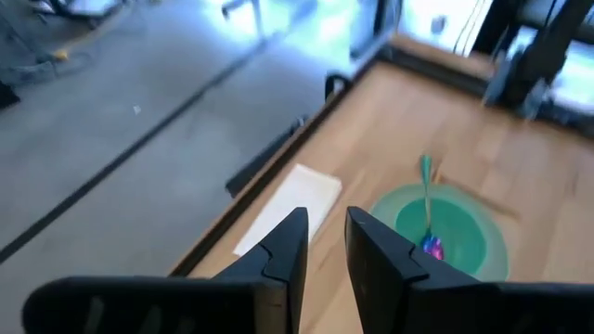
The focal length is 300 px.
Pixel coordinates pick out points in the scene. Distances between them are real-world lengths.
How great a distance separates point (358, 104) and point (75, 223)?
61.28 inches

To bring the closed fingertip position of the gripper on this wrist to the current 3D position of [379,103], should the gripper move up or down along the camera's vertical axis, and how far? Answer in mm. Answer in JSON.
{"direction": "up", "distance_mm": 198}

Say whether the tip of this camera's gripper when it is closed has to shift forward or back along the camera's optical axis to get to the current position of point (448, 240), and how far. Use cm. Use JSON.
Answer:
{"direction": "forward", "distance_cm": 43.7}

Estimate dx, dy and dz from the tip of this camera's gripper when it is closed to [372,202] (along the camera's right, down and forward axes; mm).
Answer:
(142, 49, 517)

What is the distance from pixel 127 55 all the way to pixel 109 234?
1603 mm

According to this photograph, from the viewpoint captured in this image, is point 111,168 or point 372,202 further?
point 111,168

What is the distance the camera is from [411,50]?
90.2cm

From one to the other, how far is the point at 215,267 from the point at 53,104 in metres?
2.27

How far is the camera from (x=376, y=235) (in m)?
0.08

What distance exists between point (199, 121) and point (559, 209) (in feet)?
5.95

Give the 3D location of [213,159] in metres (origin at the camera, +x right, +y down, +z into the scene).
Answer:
(-0.497, -0.064, 1.742)

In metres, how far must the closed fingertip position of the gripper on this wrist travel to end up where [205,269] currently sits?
0.51

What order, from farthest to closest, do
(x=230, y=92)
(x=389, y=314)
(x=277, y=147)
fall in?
(x=230, y=92) > (x=277, y=147) > (x=389, y=314)

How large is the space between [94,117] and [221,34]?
1194 mm

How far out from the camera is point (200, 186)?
163.3 cm

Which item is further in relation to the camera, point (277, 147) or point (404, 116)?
point (277, 147)

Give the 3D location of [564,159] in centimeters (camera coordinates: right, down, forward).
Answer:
(59.8, -2.5, 67.0)

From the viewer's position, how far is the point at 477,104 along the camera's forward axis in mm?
785

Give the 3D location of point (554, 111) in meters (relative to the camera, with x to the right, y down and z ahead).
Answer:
(0.620, -0.142, 0.723)

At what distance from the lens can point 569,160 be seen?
0.67 metres

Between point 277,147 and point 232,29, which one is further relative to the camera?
point 232,29

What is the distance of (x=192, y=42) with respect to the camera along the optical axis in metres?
2.47

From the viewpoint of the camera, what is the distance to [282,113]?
194.9 cm

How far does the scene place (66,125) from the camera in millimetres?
1947

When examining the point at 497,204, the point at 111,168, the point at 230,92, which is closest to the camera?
the point at 497,204

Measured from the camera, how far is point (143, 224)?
4.940ft
